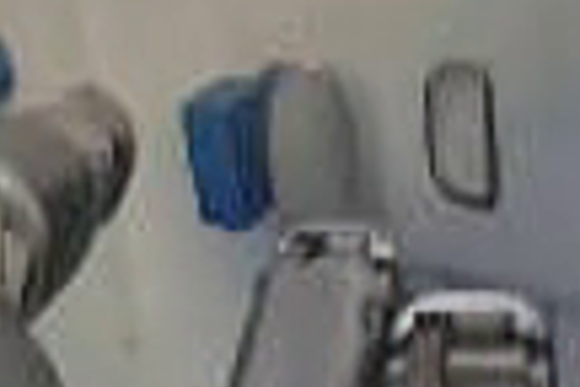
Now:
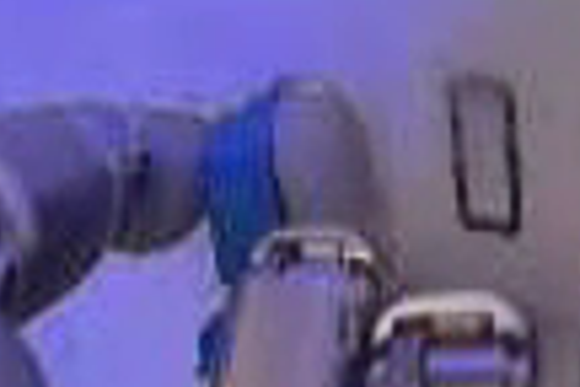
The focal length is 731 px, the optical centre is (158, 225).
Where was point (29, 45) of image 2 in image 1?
[135, 6]
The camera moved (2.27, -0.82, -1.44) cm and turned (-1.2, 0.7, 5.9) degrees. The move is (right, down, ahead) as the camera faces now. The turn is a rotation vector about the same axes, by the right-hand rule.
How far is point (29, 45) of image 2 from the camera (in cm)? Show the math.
Match in image 1: (135, 6)
Lens distortion: too large to triangulate
Estimated depth ≈ 19.9 cm
